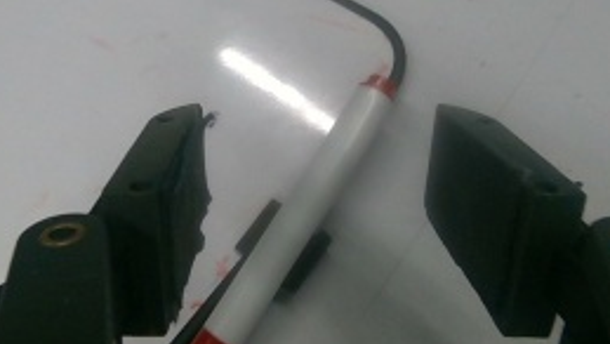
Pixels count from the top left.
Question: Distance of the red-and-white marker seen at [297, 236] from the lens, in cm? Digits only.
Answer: 12.9

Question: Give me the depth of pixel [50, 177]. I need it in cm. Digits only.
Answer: 14.3

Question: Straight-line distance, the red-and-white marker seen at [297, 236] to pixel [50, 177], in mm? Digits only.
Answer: 73

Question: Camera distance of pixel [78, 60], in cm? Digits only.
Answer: 15.8

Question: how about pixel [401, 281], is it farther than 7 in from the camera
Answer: Nope.

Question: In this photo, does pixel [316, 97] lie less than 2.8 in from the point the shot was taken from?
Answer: Nope.

